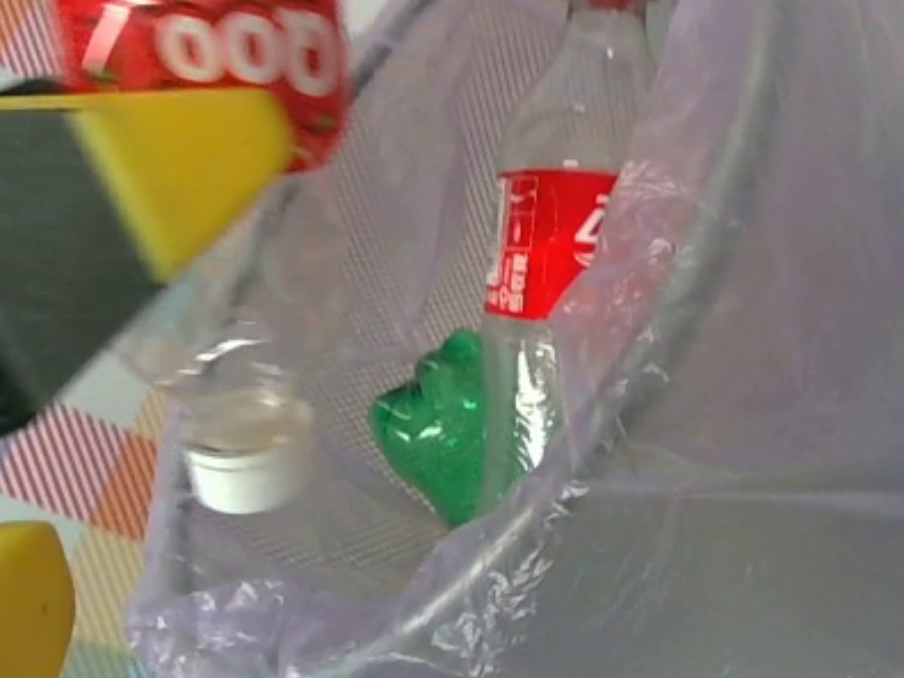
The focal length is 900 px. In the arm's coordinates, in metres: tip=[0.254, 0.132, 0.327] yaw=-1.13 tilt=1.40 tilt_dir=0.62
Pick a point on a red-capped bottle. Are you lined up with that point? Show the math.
Red-capped bottle: pixel (576, 202)
Spot straight below the gripper: below the picture
Offset right in the picture ≈ -0.039 m
Offset up in the picture ≈ 0.158 m
Picture right, in the arm's axes = (cos(yaw), sin(yaw)) = (cos(-1.13), sin(-1.13)) = (0.427, -0.904)
Picture up, in the arm's axes = (-sin(yaw), cos(yaw)) = (0.904, 0.427)
Move = offset right * picture right + offset up * picture up = -0.039 * (0.427, -0.904) + 0.158 * (0.904, 0.427) = (0.126, 0.103) m
Goal = tip + move = (0.254, 0.132) + (0.126, 0.103) = (0.380, 0.235) m
Distance to move = sqrt(0.126^2 + 0.103^2) = 0.163 m
Lined up (within 0.02 m)? 0.163 >= 0.02, so no
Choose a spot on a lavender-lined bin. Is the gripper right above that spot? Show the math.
Lavender-lined bin: pixel (850, 364)
Spot straight below the gripper: below the picture
Offset right in the picture ≈ 0.021 m
Offset up in the picture ≈ 0.051 m
Picture right, in the arm's axes = (cos(yaw), sin(yaw)) = (cos(-1.13), sin(-1.13)) = (0.427, -0.904)
Picture up, in the arm's axes = (-sin(yaw), cos(yaw)) = (0.904, 0.427)
Move = offset right * picture right + offset up * picture up = 0.021 * (0.427, -0.904) + 0.051 * (0.904, 0.427) = (0.055, 0.003) m
Goal = tip + move = (0.254, 0.132) + (0.055, 0.003) = (0.309, 0.135) m
Distance to move = sqrt(0.055^2 + 0.003^2) = 0.055 m
Lined up (within 0.02 m)? 0.055 >= 0.02, so no
